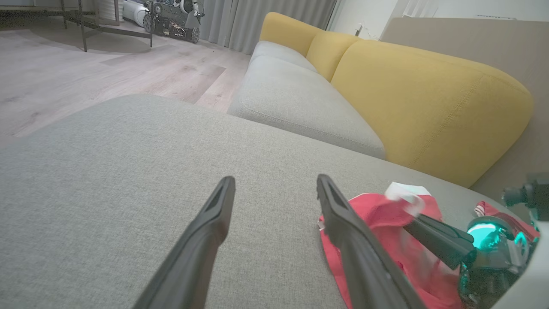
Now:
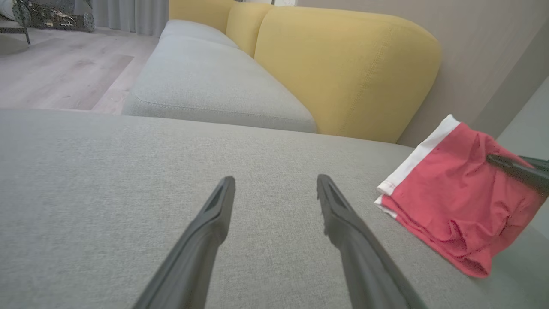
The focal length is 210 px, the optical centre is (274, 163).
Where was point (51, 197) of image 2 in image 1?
[215, 162]
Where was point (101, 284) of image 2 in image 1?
[252, 220]
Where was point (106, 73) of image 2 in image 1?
[204, 79]
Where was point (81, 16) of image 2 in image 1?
[191, 29]
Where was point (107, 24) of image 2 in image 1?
[208, 38]
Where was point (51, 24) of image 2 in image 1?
[168, 33]
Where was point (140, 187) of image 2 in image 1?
[266, 170]
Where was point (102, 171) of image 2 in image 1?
[241, 153]
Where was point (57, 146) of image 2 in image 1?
[210, 130]
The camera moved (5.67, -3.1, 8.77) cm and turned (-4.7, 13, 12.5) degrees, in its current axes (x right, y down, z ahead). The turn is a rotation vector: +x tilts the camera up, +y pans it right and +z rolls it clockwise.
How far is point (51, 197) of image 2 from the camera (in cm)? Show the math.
Match in image 1: (215, 162)
Lens distortion: too large to triangulate
Depth by eye ≈ 18.3 cm
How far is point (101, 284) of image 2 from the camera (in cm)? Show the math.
Match in image 1: (252, 220)
Lens distortion: too large to triangulate
Depth by eye ≈ 14.2 cm
